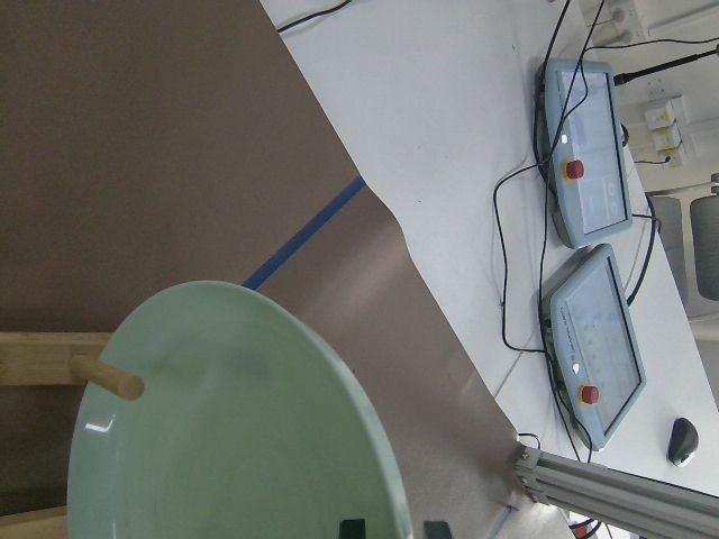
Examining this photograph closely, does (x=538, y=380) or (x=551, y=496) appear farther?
(x=538, y=380)

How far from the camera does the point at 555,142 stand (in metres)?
0.806

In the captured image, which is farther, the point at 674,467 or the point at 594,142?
the point at 674,467

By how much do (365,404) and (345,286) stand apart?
0.260 m

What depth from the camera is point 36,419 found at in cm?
30.1

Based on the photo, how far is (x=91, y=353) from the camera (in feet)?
0.813

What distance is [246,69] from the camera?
391 millimetres

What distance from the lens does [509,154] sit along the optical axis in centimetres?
78.1

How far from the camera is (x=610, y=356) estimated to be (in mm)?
913

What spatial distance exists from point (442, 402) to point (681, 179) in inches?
92.10

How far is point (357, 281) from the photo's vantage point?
45.5cm

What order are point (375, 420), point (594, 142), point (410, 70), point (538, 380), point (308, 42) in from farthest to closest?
1. point (594, 142)
2. point (538, 380)
3. point (410, 70)
4. point (308, 42)
5. point (375, 420)

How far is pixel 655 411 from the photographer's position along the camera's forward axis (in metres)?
1.106

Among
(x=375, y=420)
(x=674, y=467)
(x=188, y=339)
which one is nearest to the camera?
(x=375, y=420)

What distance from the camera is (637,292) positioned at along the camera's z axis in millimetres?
1057

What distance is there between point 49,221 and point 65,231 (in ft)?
0.033

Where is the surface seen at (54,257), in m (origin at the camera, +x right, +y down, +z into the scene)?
(-0.182, -0.008, 0.310)

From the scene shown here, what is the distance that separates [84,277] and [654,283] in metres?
1.122

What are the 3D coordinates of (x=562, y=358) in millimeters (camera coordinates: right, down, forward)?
(315, 136, 812)

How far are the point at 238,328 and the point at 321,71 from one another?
41.8 cm

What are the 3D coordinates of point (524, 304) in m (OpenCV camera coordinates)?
(0.252, 0.051, 0.799)

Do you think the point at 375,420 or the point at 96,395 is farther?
the point at 96,395

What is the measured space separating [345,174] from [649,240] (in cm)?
89.1
